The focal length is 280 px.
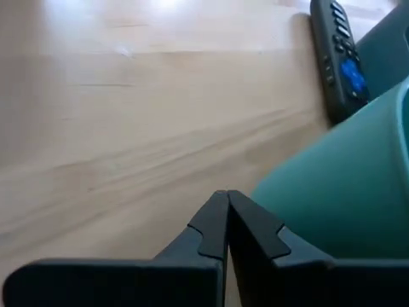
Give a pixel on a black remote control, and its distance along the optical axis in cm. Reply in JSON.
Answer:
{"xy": [342, 52], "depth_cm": 22.6}

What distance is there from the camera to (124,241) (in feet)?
0.350

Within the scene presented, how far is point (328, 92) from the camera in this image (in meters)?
0.216

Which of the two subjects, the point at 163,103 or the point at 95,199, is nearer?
the point at 95,199

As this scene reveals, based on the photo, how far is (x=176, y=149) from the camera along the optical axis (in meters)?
0.134

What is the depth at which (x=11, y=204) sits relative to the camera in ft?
0.302

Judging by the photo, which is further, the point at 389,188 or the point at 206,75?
the point at 206,75

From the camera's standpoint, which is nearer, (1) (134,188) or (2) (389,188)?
(2) (389,188)

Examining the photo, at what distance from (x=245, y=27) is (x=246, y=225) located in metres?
0.170

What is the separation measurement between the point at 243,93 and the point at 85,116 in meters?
0.097

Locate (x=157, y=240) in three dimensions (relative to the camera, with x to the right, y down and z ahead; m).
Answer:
(-0.020, 0.036, 0.113)

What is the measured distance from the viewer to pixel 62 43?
0.122m

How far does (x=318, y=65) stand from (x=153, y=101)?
167 mm

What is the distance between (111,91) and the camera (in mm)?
127

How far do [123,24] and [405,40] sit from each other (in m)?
0.238

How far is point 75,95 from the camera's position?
11.7 centimetres

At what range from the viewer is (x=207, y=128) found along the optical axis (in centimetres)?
14.9

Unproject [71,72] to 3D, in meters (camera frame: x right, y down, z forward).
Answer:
(-0.058, -0.035, 0.119)
